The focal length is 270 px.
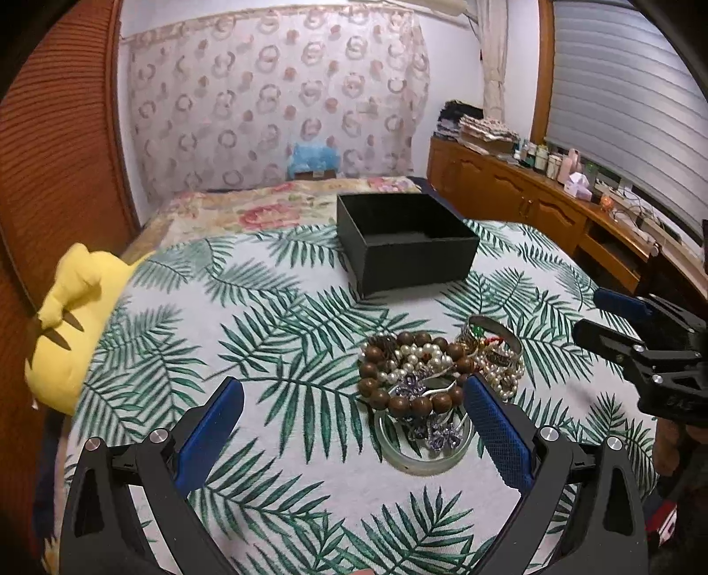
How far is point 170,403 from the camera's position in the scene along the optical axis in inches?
6.56

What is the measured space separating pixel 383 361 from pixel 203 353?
0.497 ft

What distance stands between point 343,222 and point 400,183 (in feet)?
4.152

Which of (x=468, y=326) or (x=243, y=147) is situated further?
(x=243, y=147)

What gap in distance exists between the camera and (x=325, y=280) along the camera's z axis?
0.284 meters

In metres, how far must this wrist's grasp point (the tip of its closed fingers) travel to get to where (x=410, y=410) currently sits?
0.056

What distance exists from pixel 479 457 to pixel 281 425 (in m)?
0.140

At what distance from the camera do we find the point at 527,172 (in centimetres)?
122.5

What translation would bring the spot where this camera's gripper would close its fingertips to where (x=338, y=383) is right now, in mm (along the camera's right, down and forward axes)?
(-11, 27, 66)

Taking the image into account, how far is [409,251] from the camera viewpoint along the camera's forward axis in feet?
0.806

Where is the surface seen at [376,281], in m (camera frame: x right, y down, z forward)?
(0.022, -0.019, 0.261)

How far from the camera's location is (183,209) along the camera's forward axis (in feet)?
3.491

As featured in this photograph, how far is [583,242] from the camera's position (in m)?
0.910

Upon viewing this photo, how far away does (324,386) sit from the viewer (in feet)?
0.635

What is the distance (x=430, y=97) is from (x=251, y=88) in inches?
55.12

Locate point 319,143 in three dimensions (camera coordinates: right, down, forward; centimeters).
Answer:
(-26.2, -120.5, 182.8)

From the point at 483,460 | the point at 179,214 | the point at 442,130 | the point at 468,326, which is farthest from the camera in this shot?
the point at 442,130

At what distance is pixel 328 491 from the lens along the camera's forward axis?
13.6 centimetres

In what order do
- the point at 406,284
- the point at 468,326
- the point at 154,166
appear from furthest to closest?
1. the point at 154,166
2. the point at 406,284
3. the point at 468,326

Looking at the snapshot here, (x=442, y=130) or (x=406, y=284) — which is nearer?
(x=406, y=284)

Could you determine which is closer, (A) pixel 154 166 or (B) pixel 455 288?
(B) pixel 455 288

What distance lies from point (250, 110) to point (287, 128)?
0.321 m

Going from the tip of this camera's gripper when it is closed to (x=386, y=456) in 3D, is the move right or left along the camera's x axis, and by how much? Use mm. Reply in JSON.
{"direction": "right", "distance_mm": 21}

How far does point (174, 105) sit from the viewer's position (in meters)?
1.250

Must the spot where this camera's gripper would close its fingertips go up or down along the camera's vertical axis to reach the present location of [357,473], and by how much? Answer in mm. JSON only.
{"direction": "down", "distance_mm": 74}

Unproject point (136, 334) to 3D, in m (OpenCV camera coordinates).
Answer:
(-0.223, 0.034, 0.211)

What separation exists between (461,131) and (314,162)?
1.117 meters
